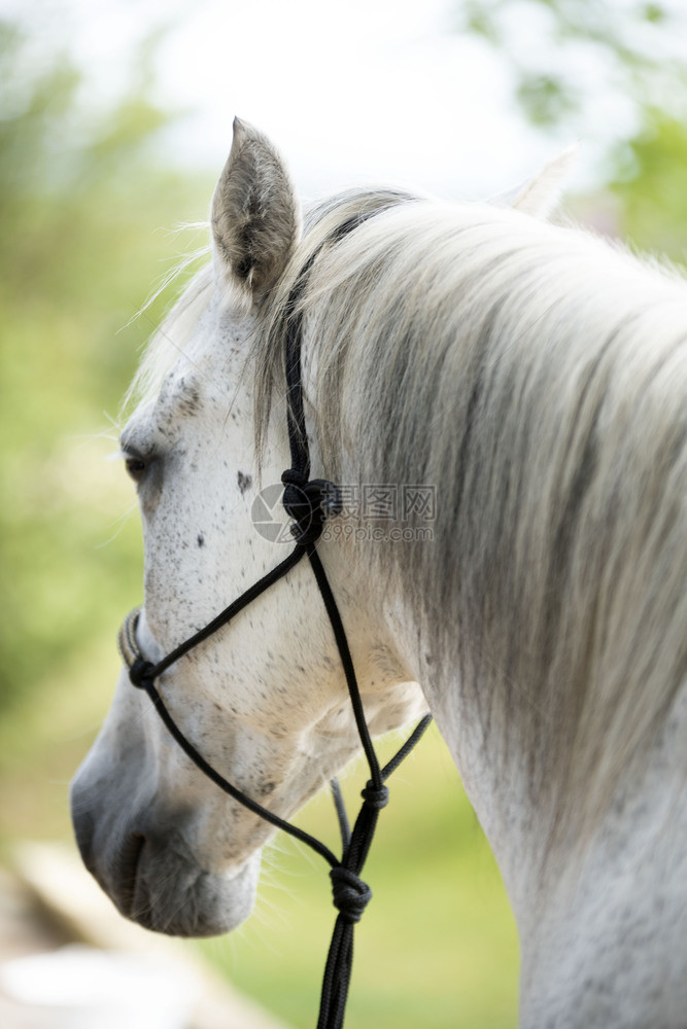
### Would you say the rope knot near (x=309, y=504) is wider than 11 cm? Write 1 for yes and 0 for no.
0

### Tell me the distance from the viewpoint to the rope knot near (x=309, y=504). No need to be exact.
104 cm.

